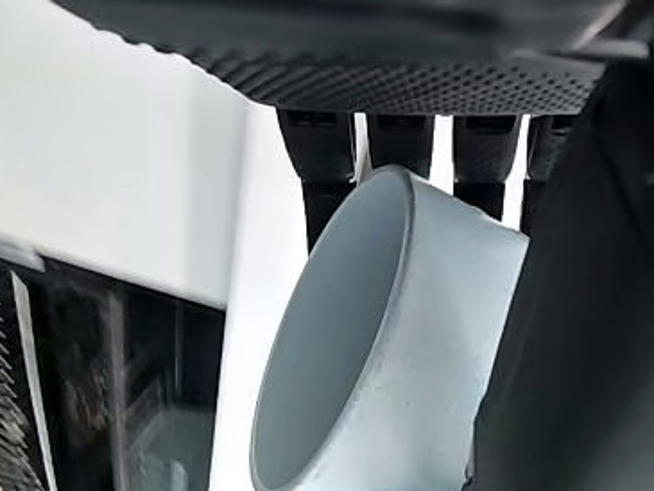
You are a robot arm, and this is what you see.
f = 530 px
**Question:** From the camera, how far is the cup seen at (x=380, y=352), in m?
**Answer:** 0.090 m or so.

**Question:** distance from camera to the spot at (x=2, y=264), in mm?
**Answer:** It's roughly 519 mm from the lens.

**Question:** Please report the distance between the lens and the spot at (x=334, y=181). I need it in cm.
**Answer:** Somewhere near 15.0 cm.

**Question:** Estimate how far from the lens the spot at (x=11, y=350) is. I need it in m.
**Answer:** It's roughly 0.591 m from the lens.

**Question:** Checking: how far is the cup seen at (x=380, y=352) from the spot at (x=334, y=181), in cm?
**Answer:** Best guess: 7.0 cm.

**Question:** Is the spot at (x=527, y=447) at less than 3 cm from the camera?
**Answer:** No.

